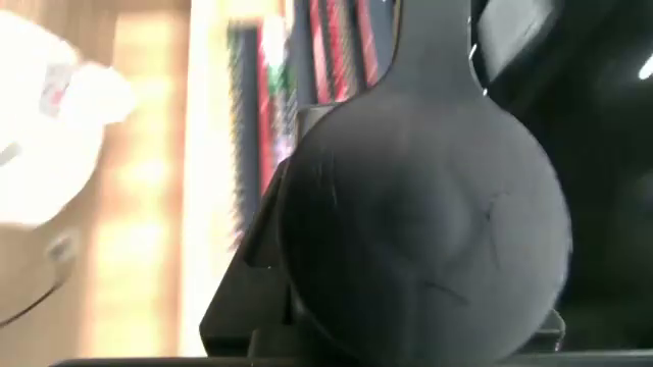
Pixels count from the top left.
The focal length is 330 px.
- depth reading for the spot at (x=22, y=135): 37.3 centimeters
- distance from camera to the spot at (x=179, y=162): 63.9 centimeters
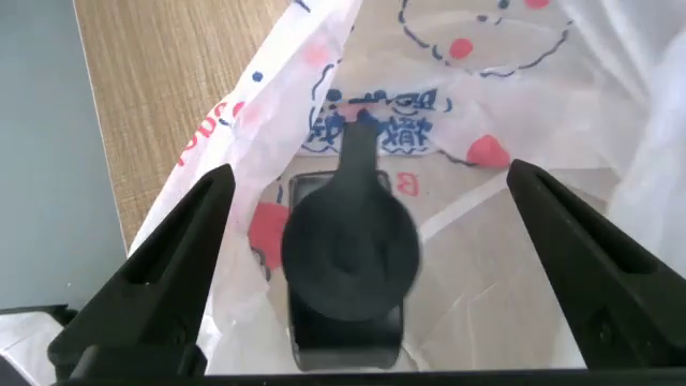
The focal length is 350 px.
- depth reading for the spot at (x=148, y=302): 7.0 centimeters
- distance from camera to the spot at (x=114, y=315): 6.7 centimeters
